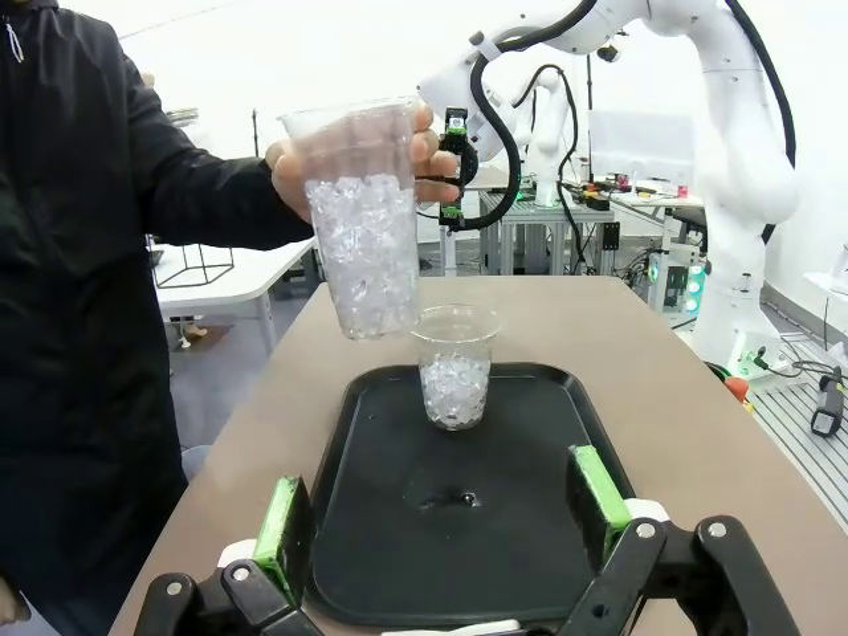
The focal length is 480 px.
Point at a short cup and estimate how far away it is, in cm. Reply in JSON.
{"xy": [453, 370], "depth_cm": 43.3}
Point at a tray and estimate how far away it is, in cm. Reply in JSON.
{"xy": [530, 531], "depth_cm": 34.6}
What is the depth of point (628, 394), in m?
0.521
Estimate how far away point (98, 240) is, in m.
0.379
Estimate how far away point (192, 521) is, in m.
0.360
